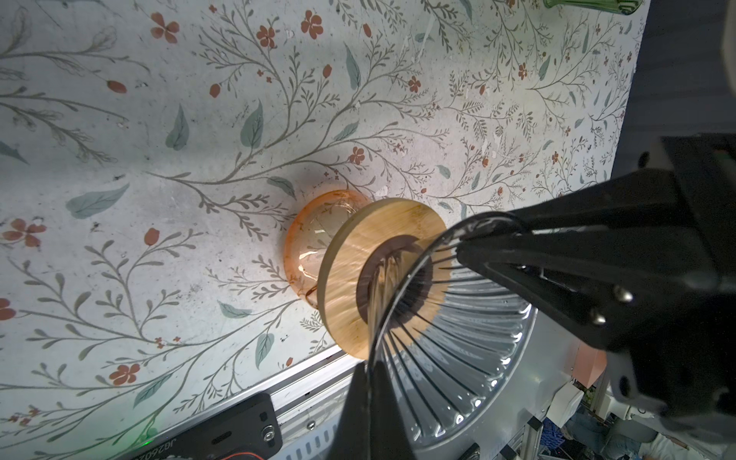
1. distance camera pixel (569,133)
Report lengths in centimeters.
42.9 cm
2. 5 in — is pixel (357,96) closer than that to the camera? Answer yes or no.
No
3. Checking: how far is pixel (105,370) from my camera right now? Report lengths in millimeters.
178 mm
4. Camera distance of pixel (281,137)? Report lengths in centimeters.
20.0 cm
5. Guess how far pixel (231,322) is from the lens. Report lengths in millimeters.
215 mm
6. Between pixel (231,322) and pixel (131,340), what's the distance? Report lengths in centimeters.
6.2 cm
